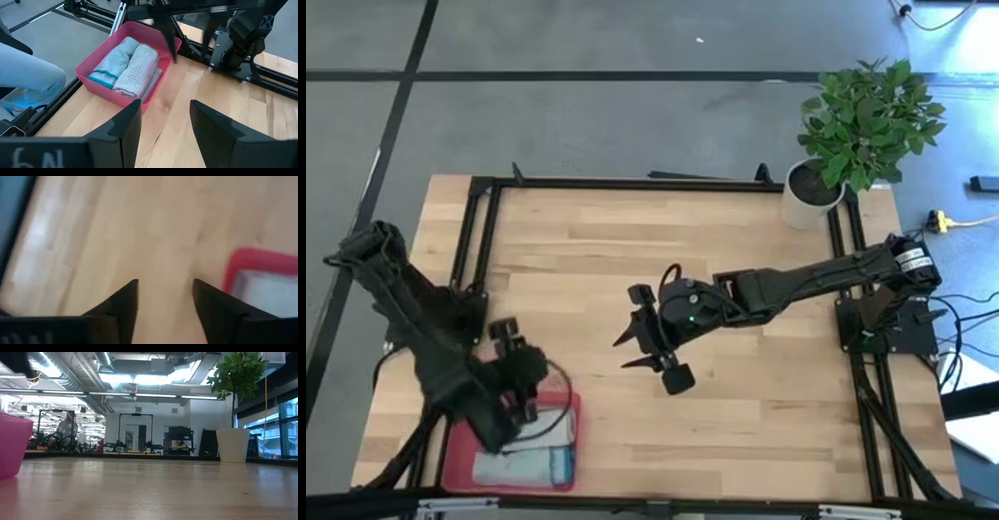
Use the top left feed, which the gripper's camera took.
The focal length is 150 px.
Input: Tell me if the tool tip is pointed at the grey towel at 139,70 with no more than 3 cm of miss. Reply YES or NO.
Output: NO.
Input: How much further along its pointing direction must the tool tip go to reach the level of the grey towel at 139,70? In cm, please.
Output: Still 27.1 cm.
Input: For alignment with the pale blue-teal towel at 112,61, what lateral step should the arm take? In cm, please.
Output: Estimate: 10.6 cm left.
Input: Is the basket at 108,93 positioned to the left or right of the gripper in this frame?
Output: Pretty sure it's left.
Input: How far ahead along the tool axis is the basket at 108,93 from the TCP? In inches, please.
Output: Around 8.3 in to go.
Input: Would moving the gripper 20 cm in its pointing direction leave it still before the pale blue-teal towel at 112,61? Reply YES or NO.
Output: YES.
